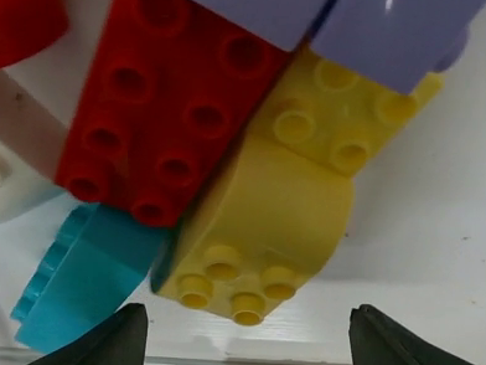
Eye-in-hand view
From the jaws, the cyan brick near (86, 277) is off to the left as seen in the photo.
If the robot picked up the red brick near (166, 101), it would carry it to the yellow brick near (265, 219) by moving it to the right in the frame.
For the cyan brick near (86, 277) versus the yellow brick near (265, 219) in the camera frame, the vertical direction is down.
